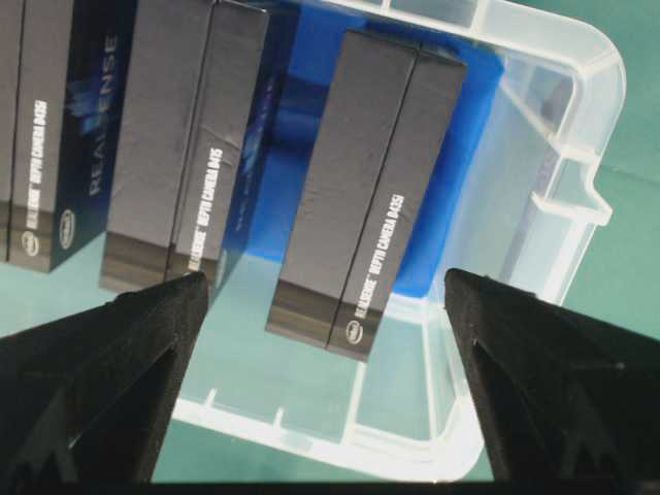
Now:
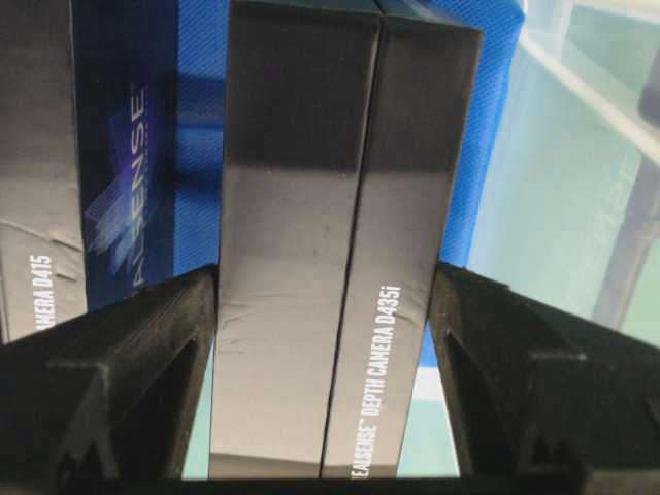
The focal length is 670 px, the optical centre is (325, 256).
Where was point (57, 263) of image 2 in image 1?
[224, 155]
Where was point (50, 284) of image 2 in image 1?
[217, 166]
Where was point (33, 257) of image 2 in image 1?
[213, 149]
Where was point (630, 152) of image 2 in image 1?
[536, 135]
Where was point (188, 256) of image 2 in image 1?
[270, 195]
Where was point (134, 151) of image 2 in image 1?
[266, 109]
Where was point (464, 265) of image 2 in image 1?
[450, 227]
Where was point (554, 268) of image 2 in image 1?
[497, 209]
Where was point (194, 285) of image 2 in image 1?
on the gripper
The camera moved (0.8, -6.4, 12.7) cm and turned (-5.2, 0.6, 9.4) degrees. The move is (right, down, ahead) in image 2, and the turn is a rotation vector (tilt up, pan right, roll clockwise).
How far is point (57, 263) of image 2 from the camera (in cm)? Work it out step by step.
In image 1: (224, 155)
Lens distortion: small
Corrected for the turn = (224, 155) rotated by (5.2, -0.6, -9.4) degrees = (195, 111)
Disparity in y = 111 - 263 = -152 px
Pixels from centre = 111 - 256 = -145 px
Depth = (focal length * move down - pixels from centre * move ahead) / disparity = (670 * (-6.4) - (-145) * 12.7) / (-152) = (-4288 - (-1841.5)) / (-152) = -2446.5 / (-152) = 16.1 cm
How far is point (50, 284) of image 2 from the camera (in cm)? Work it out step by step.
In image 1: (217, 166)
Lens distortion: small
Corrected for the turn = (217, 166) rotated by (5.2, -0.6, -9.4) degrees = (190, 123)
Disparity in y = 123 - 284 = -161 px
Pixels from centre = 123 - 256 = -133 px
Depth = (focal length * move down - pixels from centre * move ahead) / disparity = (670 * (-6.4) - (-133) * 12.7) / (-161) = (-4288 - (-1689.1)) / (-161) = -2598.9 / (-161) = 16.1 cm
